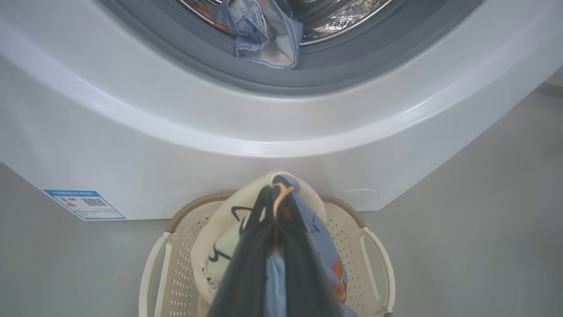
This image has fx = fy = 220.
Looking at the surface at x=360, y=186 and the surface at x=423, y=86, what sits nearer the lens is the surface at x=423, y=86.
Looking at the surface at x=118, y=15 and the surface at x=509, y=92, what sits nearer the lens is the surface at x=118, y=15.
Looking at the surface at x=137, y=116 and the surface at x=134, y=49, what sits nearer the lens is the surface at x=134, y=49.
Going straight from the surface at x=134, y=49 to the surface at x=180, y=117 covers 7.0 cm.
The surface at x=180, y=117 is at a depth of 21.0 cm.
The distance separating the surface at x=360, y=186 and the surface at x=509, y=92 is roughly 21.1 cm.
